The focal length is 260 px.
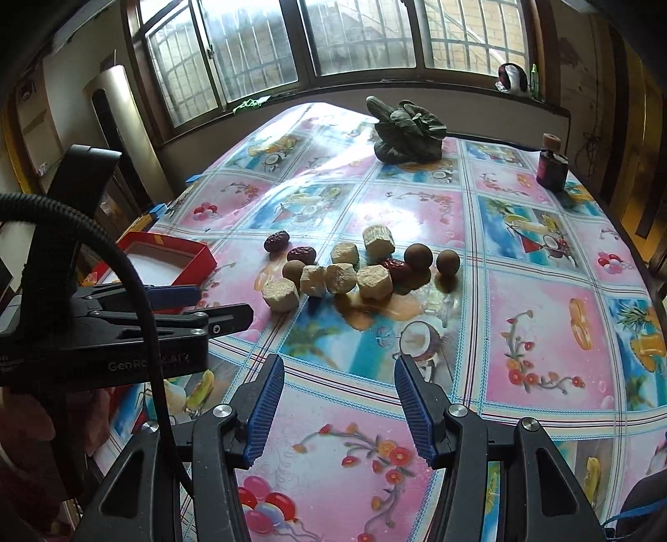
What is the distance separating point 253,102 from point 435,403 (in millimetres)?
1623

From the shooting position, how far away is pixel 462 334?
0.560 feet

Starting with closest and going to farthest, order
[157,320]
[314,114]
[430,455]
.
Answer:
[430,455]
[157,320]
[314,114]

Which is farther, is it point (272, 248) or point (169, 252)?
point (169, 252)

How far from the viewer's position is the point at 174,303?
180 mm

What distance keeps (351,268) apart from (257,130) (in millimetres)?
499

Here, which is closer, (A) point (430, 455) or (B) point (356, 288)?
(A) point (430, 455)

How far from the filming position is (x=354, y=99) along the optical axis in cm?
99.4

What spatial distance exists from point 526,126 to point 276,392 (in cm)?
143.4

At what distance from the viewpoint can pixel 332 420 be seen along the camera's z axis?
0.149m

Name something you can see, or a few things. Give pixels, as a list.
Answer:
- small dark jar (551, 165)

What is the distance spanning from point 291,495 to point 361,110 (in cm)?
139.5

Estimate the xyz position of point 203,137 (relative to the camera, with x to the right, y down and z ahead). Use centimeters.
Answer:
(-90.4, -108.8, 134.0)

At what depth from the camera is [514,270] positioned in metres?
0.198

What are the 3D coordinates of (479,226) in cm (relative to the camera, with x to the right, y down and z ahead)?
(15.9, -7.8, 24.5)

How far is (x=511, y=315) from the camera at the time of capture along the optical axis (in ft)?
0.559

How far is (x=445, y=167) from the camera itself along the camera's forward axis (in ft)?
1.173

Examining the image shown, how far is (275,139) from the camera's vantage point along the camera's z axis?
443 mm
